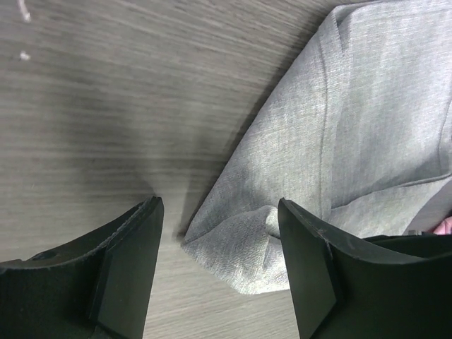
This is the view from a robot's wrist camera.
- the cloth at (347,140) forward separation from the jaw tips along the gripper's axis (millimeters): 71
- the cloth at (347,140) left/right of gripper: right
